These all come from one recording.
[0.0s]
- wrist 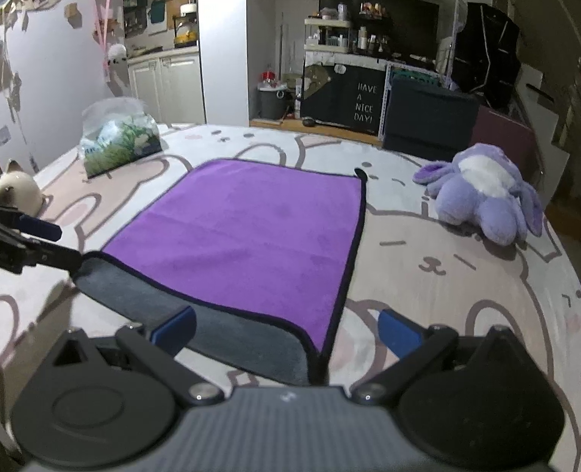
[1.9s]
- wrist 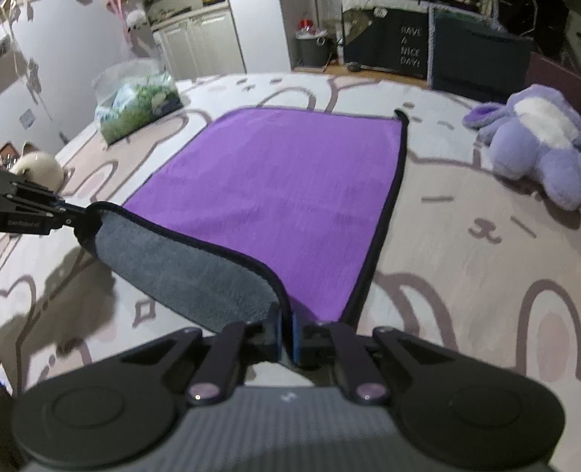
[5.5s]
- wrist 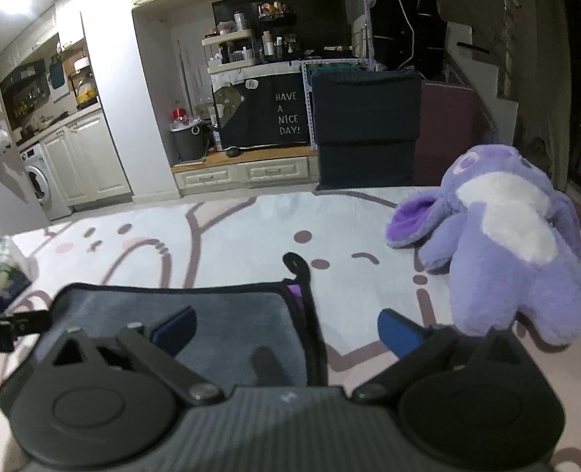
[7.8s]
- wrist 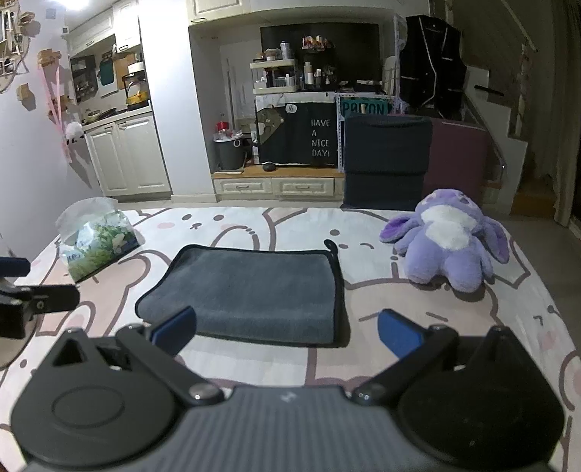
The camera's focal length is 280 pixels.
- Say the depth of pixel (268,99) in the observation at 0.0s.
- 205 cm
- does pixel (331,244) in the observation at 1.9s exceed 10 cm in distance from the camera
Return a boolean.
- true
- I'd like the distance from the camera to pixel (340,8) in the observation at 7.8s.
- 140 cm
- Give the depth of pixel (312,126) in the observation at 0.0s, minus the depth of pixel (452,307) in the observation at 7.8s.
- 169 cm
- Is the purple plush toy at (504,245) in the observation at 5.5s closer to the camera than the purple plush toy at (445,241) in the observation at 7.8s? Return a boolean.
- true
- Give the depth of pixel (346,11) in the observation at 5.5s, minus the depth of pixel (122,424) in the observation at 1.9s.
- 147 cm
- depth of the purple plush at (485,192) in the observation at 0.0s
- 32 cm
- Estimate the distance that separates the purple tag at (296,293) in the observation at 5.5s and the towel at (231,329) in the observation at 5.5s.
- 6 cm
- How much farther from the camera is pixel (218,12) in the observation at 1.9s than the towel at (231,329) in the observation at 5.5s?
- 148 cm
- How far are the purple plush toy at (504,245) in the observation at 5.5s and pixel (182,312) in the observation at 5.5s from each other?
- 21 cm
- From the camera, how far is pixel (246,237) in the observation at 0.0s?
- 33 cm
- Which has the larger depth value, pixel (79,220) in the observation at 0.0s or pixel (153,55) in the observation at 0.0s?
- pixel (153,55) in the observation at 0.0s
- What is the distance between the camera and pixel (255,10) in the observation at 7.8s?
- 142 cm
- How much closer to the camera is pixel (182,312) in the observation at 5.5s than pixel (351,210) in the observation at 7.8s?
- 49 cm
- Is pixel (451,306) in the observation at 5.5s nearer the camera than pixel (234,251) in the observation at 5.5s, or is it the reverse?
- pixel (451,306) in the observation at 5.5s
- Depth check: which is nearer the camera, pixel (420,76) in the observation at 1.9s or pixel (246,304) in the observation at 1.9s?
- pixel (246,304) in the observation at 1.9s
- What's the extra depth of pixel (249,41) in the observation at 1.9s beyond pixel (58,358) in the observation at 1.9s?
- 164 cm
